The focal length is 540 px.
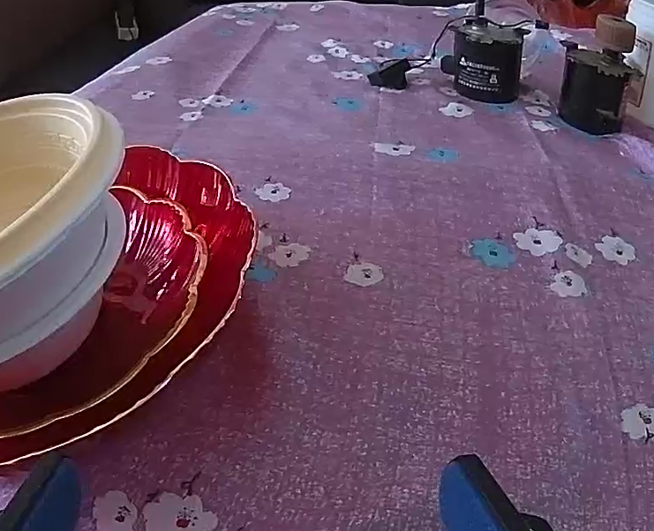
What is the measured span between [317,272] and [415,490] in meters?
0.122

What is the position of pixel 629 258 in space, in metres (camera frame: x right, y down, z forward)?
(0.170, -0.007, 0.270)

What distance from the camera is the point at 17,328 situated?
160 millimetres

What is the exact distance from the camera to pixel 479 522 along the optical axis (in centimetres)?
9.1

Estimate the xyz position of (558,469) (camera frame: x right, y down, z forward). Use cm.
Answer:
(8.8, 7.3, 18.0)

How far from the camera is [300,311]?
24.5 cm

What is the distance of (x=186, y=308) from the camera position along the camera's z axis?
0.206 m

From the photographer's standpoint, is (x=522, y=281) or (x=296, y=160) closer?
(x=522, y=281)

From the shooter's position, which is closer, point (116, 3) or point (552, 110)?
point (552, 110)

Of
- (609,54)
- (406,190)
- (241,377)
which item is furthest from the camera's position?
(609,54)

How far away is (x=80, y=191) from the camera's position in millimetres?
162

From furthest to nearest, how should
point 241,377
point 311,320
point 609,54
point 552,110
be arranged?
point 552,110 > point 609,54 > point 311,320 > point 241,377

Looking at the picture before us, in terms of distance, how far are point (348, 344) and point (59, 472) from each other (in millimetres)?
151

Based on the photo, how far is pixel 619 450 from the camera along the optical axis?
0.184 m

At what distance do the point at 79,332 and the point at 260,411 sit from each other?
0.257ft

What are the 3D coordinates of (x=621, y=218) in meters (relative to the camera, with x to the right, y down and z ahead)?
(0.181, -0.032, 0.297)

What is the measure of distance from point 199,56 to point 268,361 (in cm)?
40.2

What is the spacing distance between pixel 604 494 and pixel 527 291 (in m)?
0.109

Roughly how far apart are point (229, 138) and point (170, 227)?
138 millimetres

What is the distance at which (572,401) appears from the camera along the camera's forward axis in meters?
0.203

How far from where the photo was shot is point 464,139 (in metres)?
0.366

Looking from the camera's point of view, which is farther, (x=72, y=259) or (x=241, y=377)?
(x=241, y=377)

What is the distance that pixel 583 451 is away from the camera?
0.607 ft
